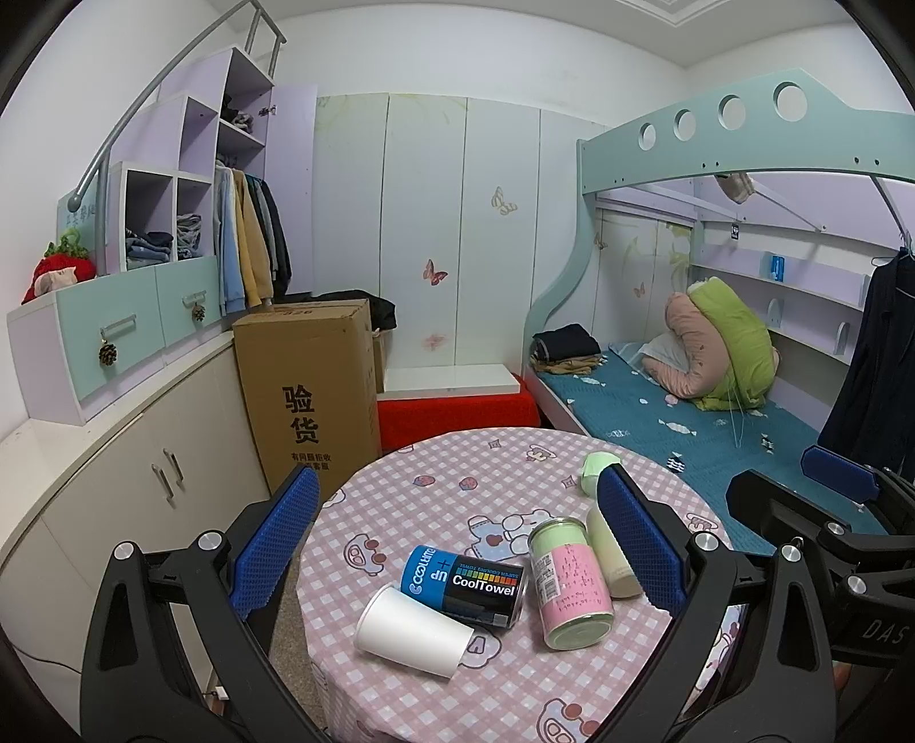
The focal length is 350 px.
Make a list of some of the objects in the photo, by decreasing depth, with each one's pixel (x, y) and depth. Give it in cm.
1. folded dark clothing: [572, 340]; 169.8 cm
2. folded dark clothing: [382, 310]; 154.9 cm
3. pink pillow: [708, 356]; 127.9 cm
4. green pillow: [747, 340]; 120.1 cm
5. large cardboard box: [306, 371]; 106.3 cm
6. white paper cup: [619, 577]; 27.4 cm
7. blue can: [461, 587]; 27.0 cm
8. pink green can: [575, 602]; 24.1 cm
9. white paper cup: [393, 626]; 22.6 cm

